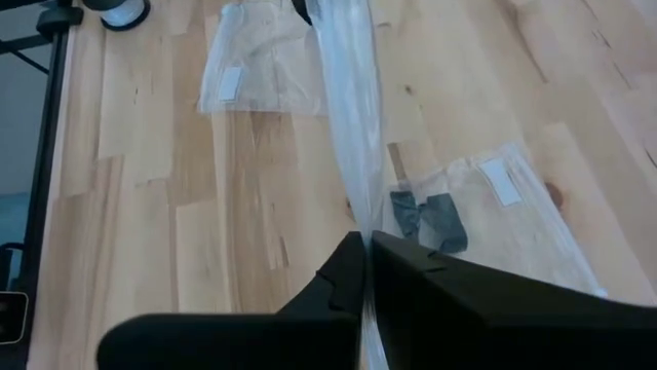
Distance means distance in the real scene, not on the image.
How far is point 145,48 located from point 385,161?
1.089 ft

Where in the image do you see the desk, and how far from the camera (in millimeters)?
(572, 87), 338 millimeters

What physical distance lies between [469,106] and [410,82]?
0.067 m

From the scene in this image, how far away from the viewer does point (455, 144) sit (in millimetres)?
328

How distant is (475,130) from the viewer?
0.331 m

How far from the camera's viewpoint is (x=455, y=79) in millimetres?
354

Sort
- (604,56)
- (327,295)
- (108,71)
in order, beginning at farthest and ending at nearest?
(108,71) → (604,56) → (327,295)

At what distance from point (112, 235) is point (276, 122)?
0.200m

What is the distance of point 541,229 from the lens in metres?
0.293

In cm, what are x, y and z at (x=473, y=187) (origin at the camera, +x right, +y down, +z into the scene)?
(13.5, 0.1, 31.1)

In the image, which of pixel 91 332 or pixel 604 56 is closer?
pixel 91 332

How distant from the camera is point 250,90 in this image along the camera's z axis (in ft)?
1.225

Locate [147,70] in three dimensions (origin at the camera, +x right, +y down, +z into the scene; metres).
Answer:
(-0.221, -0.140, 0.399)

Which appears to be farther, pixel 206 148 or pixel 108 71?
pixel 108 71

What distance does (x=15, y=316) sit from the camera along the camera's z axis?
29.4 cm

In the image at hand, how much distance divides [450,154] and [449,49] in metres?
0.129

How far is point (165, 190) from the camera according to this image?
0.340 meters

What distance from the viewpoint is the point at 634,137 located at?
314 millimetres
